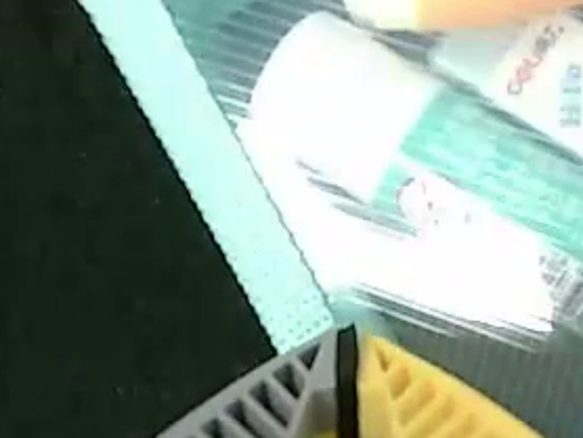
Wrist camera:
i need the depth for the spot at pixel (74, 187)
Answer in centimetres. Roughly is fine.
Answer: 15
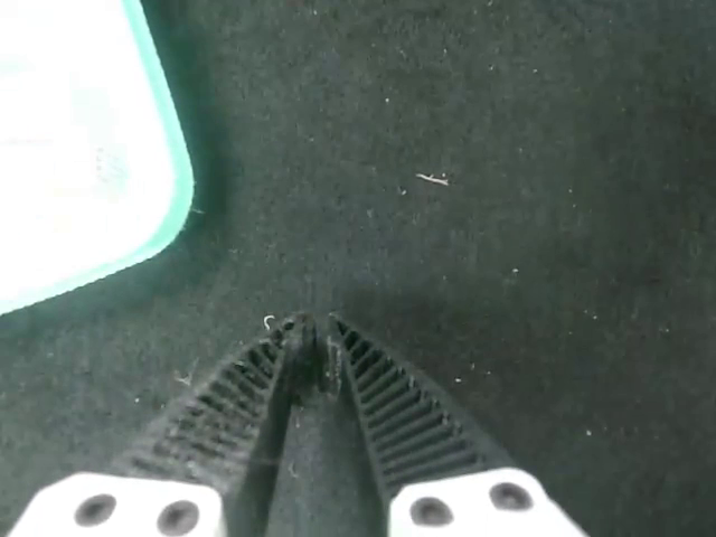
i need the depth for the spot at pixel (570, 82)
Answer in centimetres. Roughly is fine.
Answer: 14
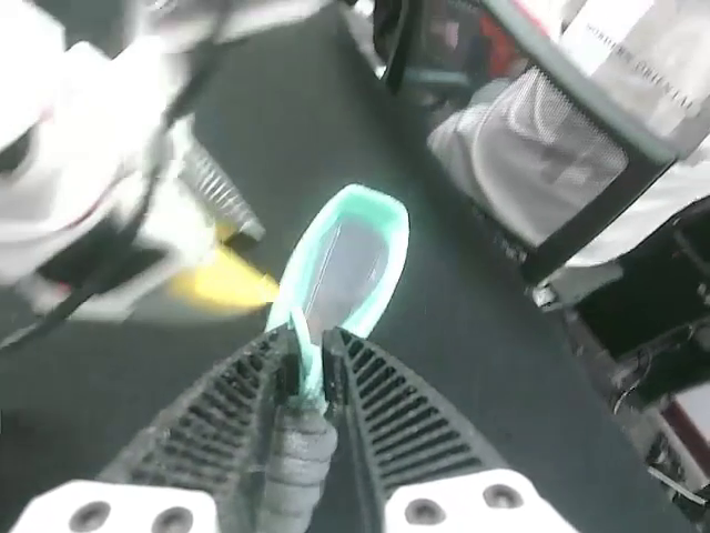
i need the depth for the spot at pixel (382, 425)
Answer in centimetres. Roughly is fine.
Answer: 10
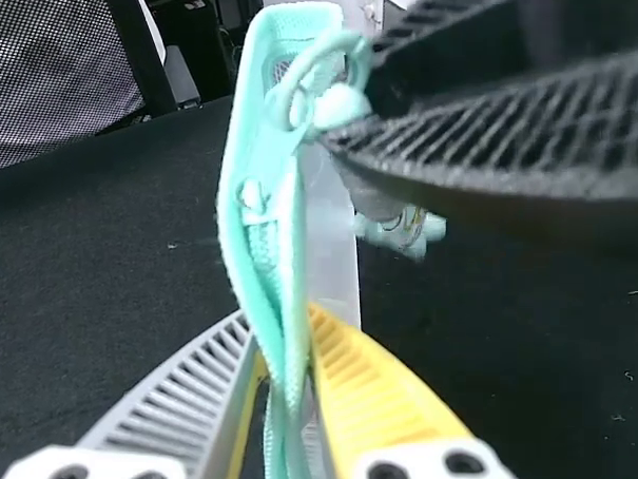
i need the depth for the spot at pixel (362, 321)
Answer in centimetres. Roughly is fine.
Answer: 31
